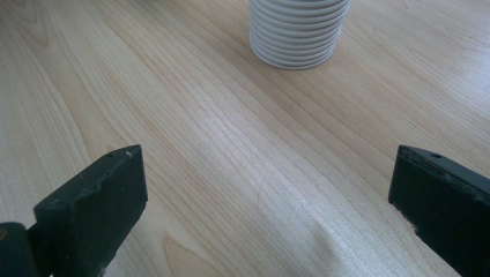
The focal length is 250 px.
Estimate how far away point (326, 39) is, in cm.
18.1
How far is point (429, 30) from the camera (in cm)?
21.8
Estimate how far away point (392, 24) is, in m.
0.224
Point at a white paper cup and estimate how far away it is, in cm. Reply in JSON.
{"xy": [295, 25], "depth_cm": 16.4}
